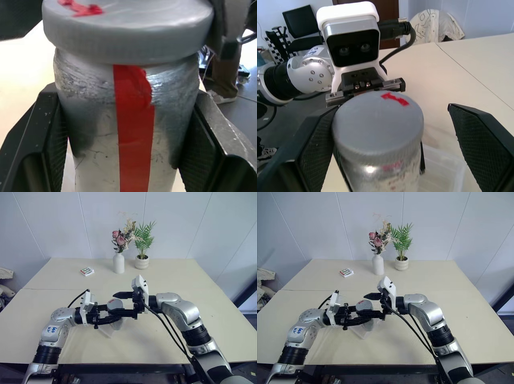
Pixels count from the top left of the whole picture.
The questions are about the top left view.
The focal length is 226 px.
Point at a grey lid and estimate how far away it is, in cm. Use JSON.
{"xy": [128, 14], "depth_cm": 5.8}
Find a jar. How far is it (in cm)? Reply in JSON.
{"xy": [91, 151], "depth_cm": 7.1}
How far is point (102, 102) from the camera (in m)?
0.06
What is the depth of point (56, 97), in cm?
7.6
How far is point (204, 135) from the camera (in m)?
0.06
